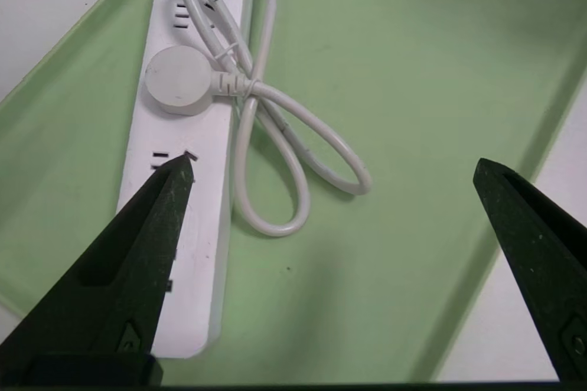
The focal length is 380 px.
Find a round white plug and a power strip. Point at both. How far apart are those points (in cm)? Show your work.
Round white plug: at (179, 69), depth ~ 17.7 cm
Power strip: at (166, 134), depth ~ 18.5 cm
Offset across the image ~ 3.1 cm
Depth offset = 18.5 - 17.7 = 0.8 cm
Total distance = sqrt(offset across the image**2 + depth offset**2) = sqrt(3.1**2 + 0.8**2) = 3.2 cm
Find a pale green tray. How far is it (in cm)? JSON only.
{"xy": [434, 56], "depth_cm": 23.6}
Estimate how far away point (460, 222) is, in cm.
21.0
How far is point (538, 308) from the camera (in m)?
0.090
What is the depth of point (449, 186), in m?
0.215
